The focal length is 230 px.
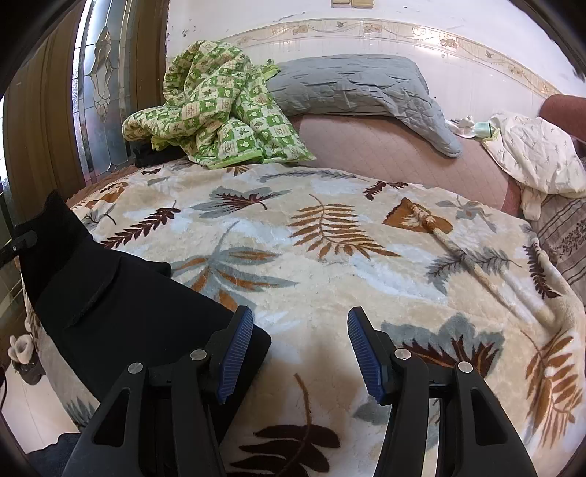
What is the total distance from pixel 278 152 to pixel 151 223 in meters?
0.353

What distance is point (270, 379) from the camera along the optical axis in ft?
0.473

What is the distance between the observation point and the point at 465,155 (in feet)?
1.406

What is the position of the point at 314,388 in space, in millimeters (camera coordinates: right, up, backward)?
(11, -97, -139)

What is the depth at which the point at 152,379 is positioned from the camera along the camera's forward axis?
0.064 metres

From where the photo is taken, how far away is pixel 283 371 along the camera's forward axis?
5.91 inches

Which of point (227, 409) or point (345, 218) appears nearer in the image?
point (227, 409)

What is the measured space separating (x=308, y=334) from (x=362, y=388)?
0.063m

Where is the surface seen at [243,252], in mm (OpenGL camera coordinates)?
(-63, -1, -254)

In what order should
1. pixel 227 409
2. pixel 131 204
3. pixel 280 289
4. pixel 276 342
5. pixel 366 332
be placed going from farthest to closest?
pixel 131 204, pixel 280 289, pixel 276 342, pixel 227 409, pixel 366 332

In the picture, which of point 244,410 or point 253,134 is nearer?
point 244,410

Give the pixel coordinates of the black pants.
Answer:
[121,293]

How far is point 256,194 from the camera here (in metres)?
0.399

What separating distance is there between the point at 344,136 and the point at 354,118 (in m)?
0.060

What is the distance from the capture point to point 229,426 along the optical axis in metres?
0.113

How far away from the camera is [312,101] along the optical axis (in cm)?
51.5

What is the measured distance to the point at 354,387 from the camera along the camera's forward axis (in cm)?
13.9

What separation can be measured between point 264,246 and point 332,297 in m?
0.106
